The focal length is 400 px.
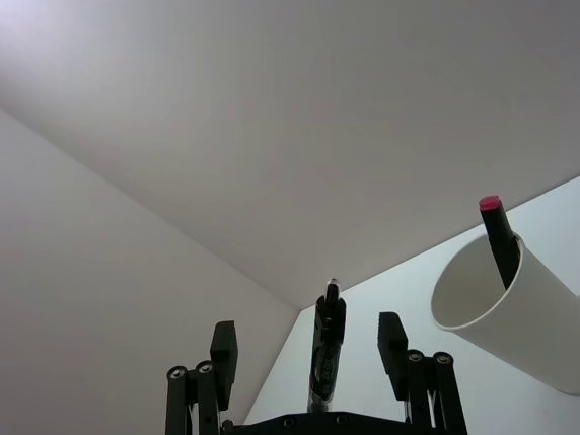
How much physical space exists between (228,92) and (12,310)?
0.57 m

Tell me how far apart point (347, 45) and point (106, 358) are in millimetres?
703

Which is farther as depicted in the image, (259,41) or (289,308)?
(289,308)

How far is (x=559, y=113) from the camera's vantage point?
38.4cm

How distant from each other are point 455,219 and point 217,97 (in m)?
0.39

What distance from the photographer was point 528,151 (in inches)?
17.04

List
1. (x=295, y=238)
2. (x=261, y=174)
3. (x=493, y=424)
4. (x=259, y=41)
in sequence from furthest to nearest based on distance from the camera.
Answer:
(x=295, y=238), (x=261, y=174), (x=259, y=41), (x=493, y=424)

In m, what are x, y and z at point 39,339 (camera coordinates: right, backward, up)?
(-0.458, -0.734, -0.222)

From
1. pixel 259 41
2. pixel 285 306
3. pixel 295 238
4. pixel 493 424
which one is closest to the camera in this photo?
pixel 493 424

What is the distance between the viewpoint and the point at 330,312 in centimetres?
15.3

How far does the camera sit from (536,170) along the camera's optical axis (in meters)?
0.45

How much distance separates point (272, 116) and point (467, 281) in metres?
0.36

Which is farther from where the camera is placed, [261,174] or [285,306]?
[285,306]

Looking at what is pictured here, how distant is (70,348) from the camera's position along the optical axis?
75.1 centimetres

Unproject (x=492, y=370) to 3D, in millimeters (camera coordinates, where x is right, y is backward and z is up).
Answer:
(196, -381, -148)

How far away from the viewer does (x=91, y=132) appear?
798mm

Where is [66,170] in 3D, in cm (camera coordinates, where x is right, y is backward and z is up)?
(-47.3, -84.8, 9.9)

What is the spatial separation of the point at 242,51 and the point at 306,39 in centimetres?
9.4

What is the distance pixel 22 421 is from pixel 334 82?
2.469 ft

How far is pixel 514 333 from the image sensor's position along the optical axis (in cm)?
25.4

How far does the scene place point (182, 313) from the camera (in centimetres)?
85.5

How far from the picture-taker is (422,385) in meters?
0.14

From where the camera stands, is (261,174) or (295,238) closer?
(261,174)
